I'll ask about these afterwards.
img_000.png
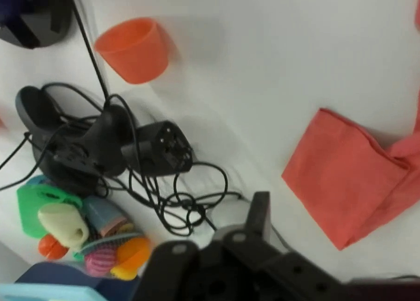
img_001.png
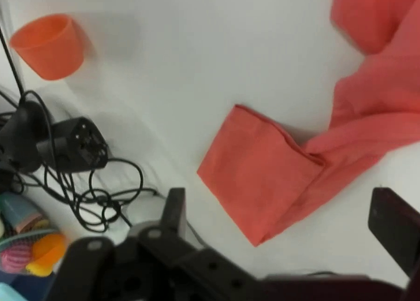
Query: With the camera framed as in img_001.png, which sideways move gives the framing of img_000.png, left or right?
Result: left
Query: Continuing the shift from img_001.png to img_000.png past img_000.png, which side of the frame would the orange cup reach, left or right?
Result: right
